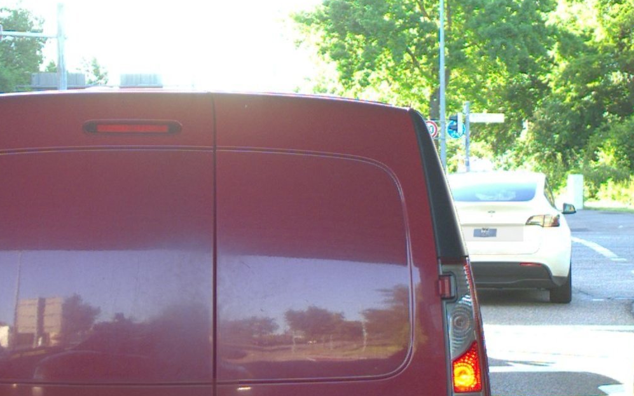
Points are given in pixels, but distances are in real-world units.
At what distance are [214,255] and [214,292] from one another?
9 centimetres

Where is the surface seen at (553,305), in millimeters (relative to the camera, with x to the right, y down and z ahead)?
(2826, 1280, 26130)

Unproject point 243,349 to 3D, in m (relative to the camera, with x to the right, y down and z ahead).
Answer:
(-0.17, 0.35, 5.05)

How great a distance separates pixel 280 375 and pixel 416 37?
2680 inches

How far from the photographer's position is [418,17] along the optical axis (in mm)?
72856

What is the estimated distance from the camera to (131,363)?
501cm

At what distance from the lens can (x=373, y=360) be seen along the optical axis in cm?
513

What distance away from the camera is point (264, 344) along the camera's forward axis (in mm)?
5077

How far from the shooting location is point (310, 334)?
16.7 ft

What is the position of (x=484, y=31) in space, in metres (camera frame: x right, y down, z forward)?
(5.66, -5.60, 74.09)

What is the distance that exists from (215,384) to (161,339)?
0.16 m

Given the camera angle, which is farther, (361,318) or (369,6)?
(369,6)

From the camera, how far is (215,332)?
5.06 m

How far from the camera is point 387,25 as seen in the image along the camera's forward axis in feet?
236

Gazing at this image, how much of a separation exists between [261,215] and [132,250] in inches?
12.4

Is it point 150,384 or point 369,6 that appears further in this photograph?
point 369,6

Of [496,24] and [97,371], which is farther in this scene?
[496,24]

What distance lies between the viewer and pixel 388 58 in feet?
244

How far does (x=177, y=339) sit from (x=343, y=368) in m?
0.40

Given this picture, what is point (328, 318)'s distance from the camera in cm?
511

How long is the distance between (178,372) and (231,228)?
1.17 feet
